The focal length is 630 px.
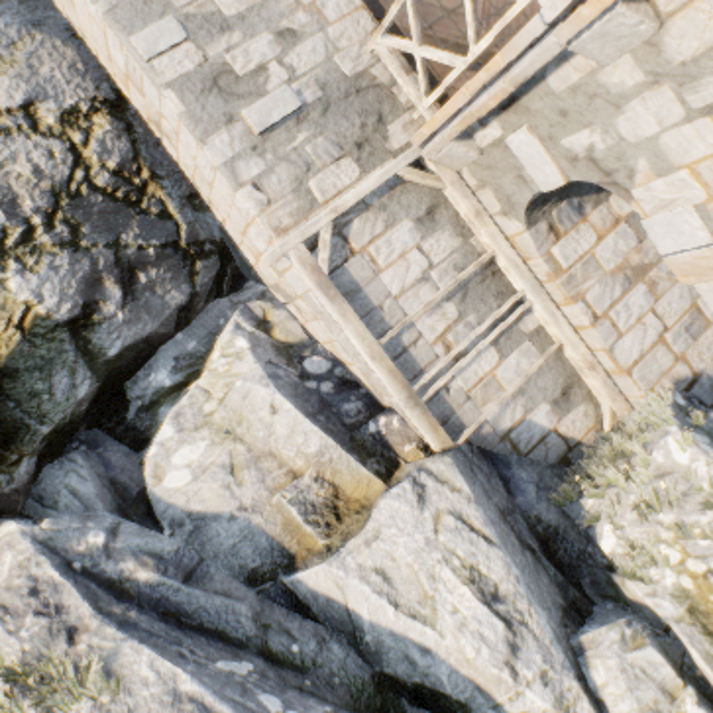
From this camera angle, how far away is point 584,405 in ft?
28.3

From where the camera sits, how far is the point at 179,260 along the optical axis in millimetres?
8704

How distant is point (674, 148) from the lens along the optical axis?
521cm

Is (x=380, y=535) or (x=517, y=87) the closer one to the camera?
(x=517, y=87)

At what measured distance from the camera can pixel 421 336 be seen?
7.98 m

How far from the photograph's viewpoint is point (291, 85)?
24.9 feet

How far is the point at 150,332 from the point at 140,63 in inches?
135

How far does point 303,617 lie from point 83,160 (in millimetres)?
6314

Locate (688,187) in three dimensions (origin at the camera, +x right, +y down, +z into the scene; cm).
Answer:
(292, -151, 540)

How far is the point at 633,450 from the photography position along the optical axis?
7385mm

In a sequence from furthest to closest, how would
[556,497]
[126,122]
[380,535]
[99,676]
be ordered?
[126,122]
[556,497]
[380,535]
[99,676]

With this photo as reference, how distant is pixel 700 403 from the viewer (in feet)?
27.5

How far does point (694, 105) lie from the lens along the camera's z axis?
4.79 meters

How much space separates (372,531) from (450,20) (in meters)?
6.90

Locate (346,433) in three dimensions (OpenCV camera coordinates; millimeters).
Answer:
(-129, 891, 8065)

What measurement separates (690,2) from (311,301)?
201 inches

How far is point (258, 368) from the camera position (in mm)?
8124

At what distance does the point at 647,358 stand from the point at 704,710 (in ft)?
12.4

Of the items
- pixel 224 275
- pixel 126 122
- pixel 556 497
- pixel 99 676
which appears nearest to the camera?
pixel 99 676

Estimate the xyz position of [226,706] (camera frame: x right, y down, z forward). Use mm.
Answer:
(-1070, 2801, 5630)

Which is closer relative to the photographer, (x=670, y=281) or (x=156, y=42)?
(x=156, y=42)

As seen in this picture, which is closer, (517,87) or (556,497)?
(517,87)

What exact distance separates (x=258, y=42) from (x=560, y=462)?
6677 millimetres
